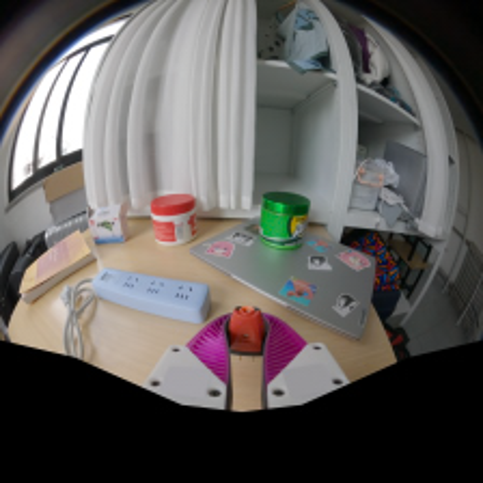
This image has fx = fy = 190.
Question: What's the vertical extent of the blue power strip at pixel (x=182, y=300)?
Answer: approx. 0.033 meters

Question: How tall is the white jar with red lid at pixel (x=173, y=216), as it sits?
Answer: approx. 0.089 meters

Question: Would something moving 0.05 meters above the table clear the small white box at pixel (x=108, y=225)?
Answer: no

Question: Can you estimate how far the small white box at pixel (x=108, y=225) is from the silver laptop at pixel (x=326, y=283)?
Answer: approx. 0.455 meters

